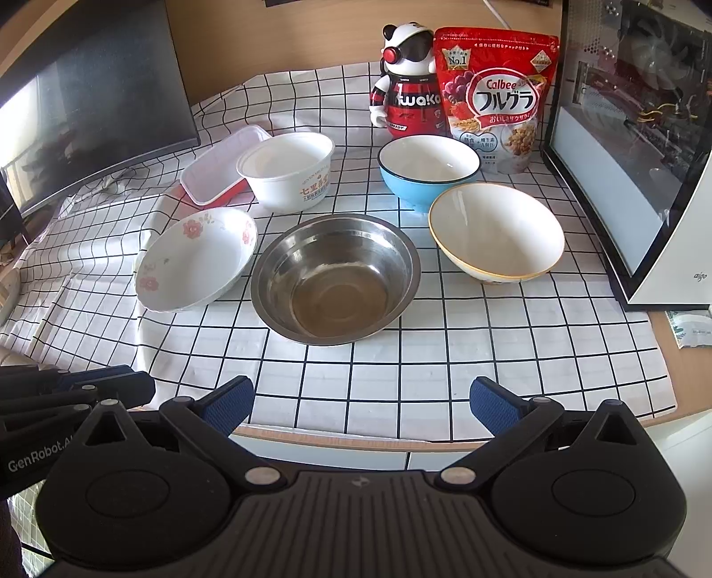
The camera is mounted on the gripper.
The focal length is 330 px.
1. how far is the point at (241,214) from the point at (138,130) in real life
[m] Answer in a sentence.
The straight-line distance between the point at (138,130) and the point at (241,214) is 0.331 metres.
2. The point at (556,200) — depth, in m? Answer in a sentence.
The z-distance from the camera to the point at (556,200) is 0.455 metres.
3. Distance between the point at (140,101) and the point at (323,9) please
[m] Answer in a sentence.
From the point at (140,101) to the point at (323,9) it is 0.365 metres.
4. Looking at this photo, what's the depth of the point at (138,130), in m? Answer in a sentence.
From the viewpoint of this photo, the point at (138,130) is 0.469 metres away.
